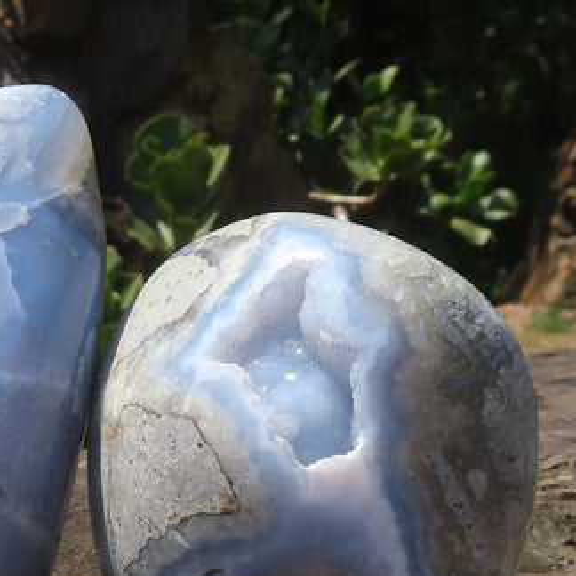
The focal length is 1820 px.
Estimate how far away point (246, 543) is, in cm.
38.4
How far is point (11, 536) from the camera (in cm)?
39.9
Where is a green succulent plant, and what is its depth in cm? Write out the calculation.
Position in the image: (175, 182)
Opposite edges: (168, 256), (178, 114)
Size in pixels = sqrt((178 - 168)^2 + (256 - 114)^2) = 142 px
True size ≈ 4.9 cm
Depth = focal length * true size / size in pixels = 1820 * 4.9 / 142 = 62.8 cm
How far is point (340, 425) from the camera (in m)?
0.382
